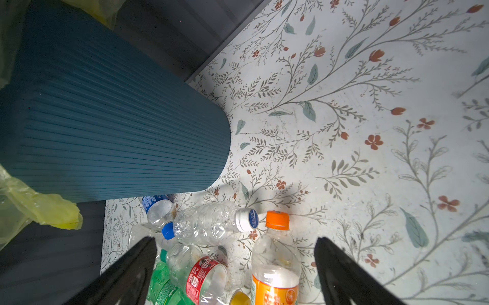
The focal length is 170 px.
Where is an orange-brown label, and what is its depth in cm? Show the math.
Position in the image: (267, 294)
Endpoints: (251, 290), (297, 293)
Apparent size = √((297 - 251)² + (293 - 290)²) = 46 px
Actual size ≈ 5.4 cm
Depth = focal length · actual size / apparent size = 170 · 5.4 / 46 = 20.0 cm
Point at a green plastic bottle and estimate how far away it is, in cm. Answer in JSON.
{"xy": [165, 293], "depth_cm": 30.6}
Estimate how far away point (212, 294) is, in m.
0.249
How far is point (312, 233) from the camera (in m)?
0.228
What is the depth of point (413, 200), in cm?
17.6
